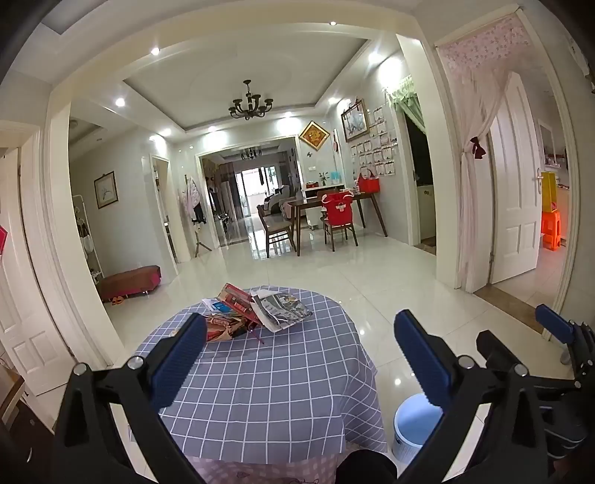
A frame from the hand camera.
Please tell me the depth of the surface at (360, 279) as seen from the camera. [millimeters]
Depth: 2244 millimeters.
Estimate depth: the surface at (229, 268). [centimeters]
I'd estimate 324.1 centimeters.
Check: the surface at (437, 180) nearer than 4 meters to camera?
Yes.
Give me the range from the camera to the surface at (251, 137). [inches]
Roughly 174.6 inches.
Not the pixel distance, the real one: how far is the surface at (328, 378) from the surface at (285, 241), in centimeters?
Just about 376.5 centimeters.
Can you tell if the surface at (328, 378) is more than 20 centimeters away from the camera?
Yes.
